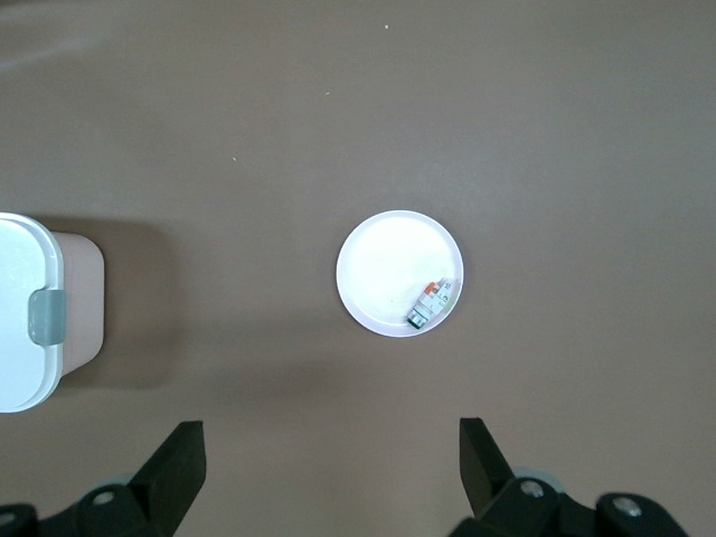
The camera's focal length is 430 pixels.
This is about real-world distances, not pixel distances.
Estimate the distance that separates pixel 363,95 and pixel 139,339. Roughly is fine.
My estimate is 50 cm.
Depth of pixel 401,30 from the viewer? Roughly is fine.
Maybe 62 cm.
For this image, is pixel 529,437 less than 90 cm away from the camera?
yep
